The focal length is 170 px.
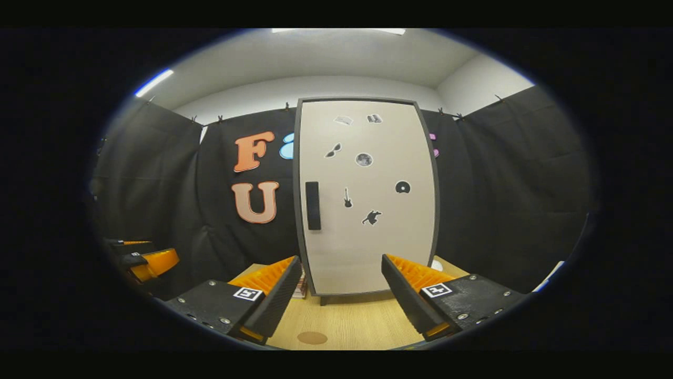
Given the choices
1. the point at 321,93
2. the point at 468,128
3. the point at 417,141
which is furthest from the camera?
the point at 321,93

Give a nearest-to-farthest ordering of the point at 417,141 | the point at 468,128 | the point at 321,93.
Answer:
the point at 417,141
the point at 468,128
the point at 321,93

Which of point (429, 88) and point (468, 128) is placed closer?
point (468, 128)

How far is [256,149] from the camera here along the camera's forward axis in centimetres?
110.6

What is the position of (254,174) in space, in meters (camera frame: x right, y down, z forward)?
(-0.553, -0.252, 1.119)

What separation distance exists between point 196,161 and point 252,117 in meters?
0.601

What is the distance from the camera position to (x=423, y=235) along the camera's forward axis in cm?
44.0

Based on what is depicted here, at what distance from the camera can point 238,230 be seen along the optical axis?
114.1cm

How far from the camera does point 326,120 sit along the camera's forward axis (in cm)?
44.1

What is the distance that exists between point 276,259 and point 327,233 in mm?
889

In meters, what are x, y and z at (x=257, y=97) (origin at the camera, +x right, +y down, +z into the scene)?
(-0.675, -1.114, 1.165)

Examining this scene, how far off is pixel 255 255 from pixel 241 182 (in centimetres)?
61.9

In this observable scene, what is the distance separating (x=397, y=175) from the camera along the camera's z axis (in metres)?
0.435

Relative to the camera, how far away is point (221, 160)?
3.602 ft

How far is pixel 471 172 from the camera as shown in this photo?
2.850 feet

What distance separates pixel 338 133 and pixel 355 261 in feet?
1.305

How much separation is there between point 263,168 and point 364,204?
929mm

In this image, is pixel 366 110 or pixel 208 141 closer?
pixel 366 110

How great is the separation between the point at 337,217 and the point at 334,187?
0.286 ft

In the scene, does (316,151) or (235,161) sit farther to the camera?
(235,161)

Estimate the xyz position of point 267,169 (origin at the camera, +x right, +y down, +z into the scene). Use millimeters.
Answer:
(-448, -289, 1120)

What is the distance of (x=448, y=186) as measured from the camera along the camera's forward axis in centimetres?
89.8

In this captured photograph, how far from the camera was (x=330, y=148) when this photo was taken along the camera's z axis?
1.442ft
